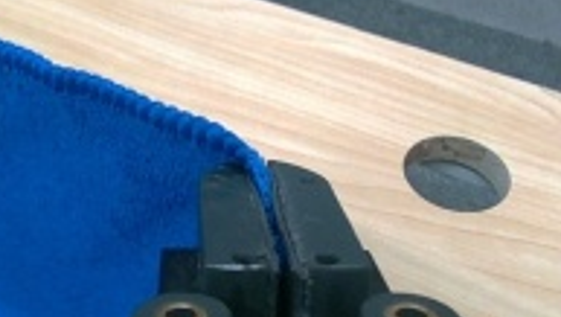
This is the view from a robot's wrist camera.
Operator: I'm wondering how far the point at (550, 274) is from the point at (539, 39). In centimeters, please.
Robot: approximately 121.4 centimeters
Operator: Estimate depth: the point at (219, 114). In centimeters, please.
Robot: approximately 34.1 centimeters
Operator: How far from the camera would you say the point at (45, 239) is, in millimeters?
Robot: approximately 157 millimeters
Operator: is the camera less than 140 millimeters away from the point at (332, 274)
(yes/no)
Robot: yes
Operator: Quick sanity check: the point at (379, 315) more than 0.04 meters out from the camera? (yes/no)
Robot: yes
